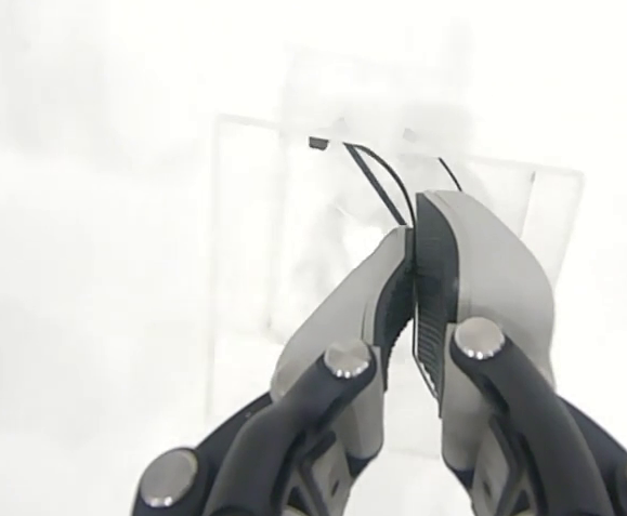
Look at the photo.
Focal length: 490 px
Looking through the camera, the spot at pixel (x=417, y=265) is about 0.11m away.
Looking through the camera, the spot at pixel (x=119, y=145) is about 0.18m away.
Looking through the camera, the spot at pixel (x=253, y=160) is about 0.17m away.
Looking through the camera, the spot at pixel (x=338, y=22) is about 0.14m away.
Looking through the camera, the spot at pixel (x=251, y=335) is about 0.19m away.
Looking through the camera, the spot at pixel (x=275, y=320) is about 0.19m away.
